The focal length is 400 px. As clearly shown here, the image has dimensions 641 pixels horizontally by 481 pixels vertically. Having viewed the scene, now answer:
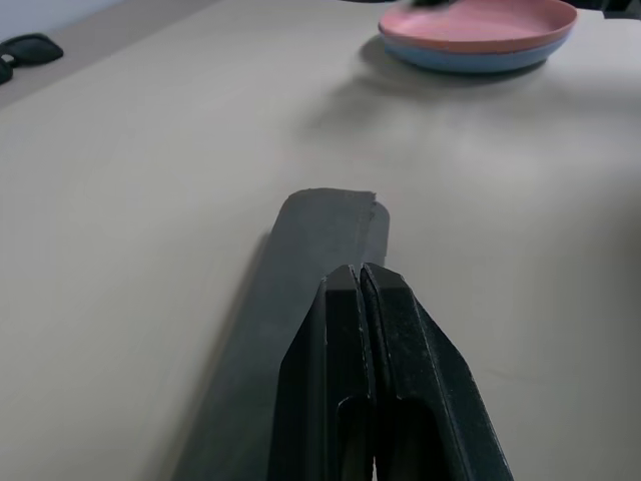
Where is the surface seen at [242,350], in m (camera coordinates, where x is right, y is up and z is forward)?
(-0.027, -0.038, 0.137)

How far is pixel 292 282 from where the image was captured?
16.0cm

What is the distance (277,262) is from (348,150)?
0.144 meters

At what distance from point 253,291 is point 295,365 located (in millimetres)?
96

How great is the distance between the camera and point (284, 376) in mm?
66

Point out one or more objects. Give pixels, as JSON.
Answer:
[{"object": "salmon pink plate", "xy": [477, 20]}, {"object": "light blue plate", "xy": [471, 57]}]

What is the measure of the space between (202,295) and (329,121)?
184mm

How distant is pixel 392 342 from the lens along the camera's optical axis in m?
0.064

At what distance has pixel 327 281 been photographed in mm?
81

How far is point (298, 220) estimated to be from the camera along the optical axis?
7.49 inches

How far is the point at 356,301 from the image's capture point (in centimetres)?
7.3

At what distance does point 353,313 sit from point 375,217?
118 mm

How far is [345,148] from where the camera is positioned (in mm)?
290

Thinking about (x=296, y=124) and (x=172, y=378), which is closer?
(x=172, y=378)

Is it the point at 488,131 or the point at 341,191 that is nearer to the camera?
the point at 341,191

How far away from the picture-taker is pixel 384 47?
431 millimetres

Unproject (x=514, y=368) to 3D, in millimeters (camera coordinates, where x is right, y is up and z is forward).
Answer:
(80, -52, 162)

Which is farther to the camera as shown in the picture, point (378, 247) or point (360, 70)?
point (360, 70)
